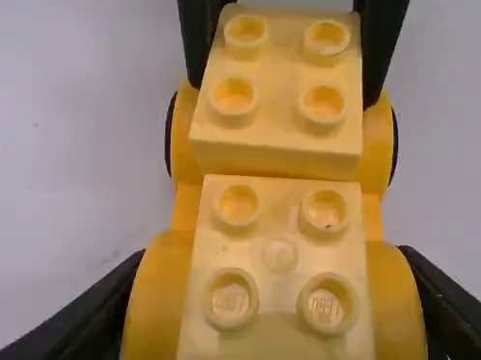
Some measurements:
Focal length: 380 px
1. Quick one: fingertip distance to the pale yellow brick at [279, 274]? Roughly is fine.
About 3 cm
